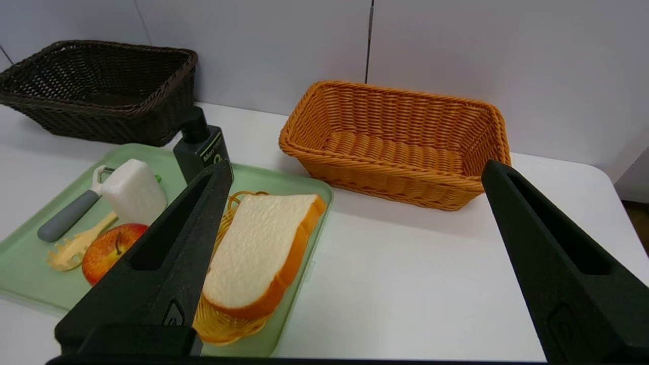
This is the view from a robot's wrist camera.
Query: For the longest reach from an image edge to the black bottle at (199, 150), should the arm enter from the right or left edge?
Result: right
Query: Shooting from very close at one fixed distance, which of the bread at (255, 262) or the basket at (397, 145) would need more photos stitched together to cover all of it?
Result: the basket
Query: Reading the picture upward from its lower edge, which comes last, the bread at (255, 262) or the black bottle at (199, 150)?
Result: the black bottle
